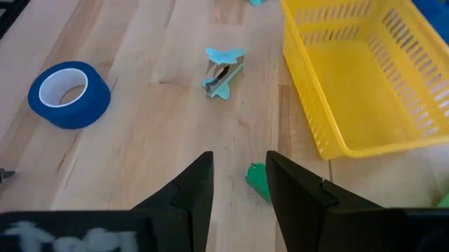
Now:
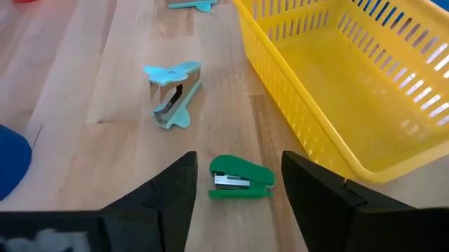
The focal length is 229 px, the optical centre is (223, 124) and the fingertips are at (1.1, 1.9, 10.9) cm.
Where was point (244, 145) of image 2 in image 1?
[267, 120]
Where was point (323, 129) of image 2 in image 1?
[327, 119]
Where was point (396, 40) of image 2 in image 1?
[407, 62]
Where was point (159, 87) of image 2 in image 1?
[215, 66]
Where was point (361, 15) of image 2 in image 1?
[386, 36]
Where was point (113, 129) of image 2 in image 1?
[170, 89]
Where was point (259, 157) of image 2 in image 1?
[276, 133]
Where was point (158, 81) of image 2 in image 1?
[215, 61]
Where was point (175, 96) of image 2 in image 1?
[222, 73]
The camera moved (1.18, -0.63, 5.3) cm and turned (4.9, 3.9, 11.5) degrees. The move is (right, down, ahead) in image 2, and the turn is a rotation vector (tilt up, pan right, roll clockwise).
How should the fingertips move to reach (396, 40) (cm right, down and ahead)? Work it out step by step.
Match in image 1: (407, 62)
Lens distortion: small
With the camera's turn undone = (407, 62) rotated by (-4.9, -3.9, -11.5) degrees = (366, 54)
Disparity in x = 366 - 396 = -30 px
Pixels from centre = 366 - 223 = 143 px
Depth = (focal length × move right - pixels from centre × move ahead) / disparity = (229 × 1.18 - 143 × 5.3) / (-30) = (270.22 - 757.9) / (-30) = -487.68 / (-30) = 16.3 cm
Right of the camera ≈ 12.5 cm
Down from the camera ≈ -6.1 cm
From the fingertips = (right, down, depth) - fingertips = (12.5, -6.1, 16.3) - (1.1, 1.9, 10.9) = (11.4, -8.0, 5.4) cm
Would the fingertips close on that exact spot? no
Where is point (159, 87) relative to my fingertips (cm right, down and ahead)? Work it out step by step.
Match in image 1: (215, 66)
Lens distortion: small
With the camera's turn undone = (215, 66) rotated by (-4.9, -3.9, -11.5) degrees = (190, 90)
Disparity in x = 190 - 159 = 31 px
Pixels from centre = 190 - 223 = -33 px
Depth = (focal length × move right - pixels from centre × move ahead) / disparity = (229 × 1.18 - (-33) × 5.3) / 31 = (270.22 - (-174.9)) / 31 = 445.12 / 31 = 14.4 cm
Right of the camera = (x - centre x) × depth / focal length = (159 - 223) × 14.4 / 229 = -4.0 cm
Down from the camera = (y - centre y) × depth / focal length = (87 - 124) × 14.4 / 229 = -2.3 cm
From the fingertips = (right, down, depth) - fingertips = (-4.0, -2.3, 14.4) - (1.1, 1.9, 10.9) = (-5.1, -4.2, 3.5) cm
Would the fingertips close on that exact spot? no
